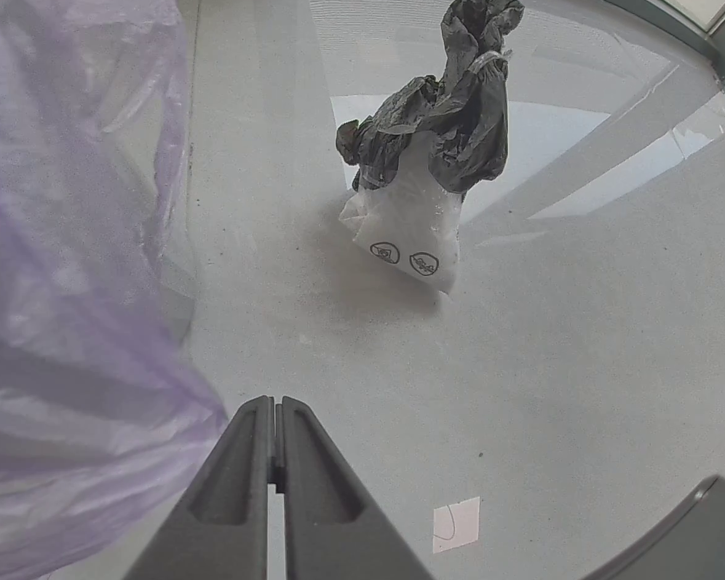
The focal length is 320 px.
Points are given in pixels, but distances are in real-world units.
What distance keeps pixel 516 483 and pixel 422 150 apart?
0.292 meters

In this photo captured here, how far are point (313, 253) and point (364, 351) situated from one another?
9.0 cm

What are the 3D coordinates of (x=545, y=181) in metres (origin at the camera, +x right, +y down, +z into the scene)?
(0.205, -0.108, 0.326)

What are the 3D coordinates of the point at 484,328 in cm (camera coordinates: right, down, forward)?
(10.7, 3.4, 28.4)

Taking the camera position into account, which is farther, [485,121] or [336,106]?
[336,106]

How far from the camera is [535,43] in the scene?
37.2 cm

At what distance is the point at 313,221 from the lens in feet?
0.888

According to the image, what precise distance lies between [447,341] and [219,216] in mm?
224

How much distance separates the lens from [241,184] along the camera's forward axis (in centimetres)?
26.1

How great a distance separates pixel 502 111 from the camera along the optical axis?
137 mm

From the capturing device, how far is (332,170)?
28.0 centimetres

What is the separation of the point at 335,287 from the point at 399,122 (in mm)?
136

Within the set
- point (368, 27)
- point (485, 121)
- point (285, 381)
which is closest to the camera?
point (485, 121)

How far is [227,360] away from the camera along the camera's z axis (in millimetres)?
236

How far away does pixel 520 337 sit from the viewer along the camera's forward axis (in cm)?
29.1

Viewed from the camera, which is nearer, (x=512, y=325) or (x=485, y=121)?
(x=485, y=121)

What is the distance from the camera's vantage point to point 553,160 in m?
0.334

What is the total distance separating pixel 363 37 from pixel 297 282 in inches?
11.71

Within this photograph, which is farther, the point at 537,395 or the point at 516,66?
the point at 516,66

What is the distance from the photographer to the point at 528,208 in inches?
12.38

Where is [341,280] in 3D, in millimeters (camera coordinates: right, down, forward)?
(-17, -8, 267)

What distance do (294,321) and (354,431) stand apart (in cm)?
9.9

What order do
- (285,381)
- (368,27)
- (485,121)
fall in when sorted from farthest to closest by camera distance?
(368,27) > (285,381) > (485,121)
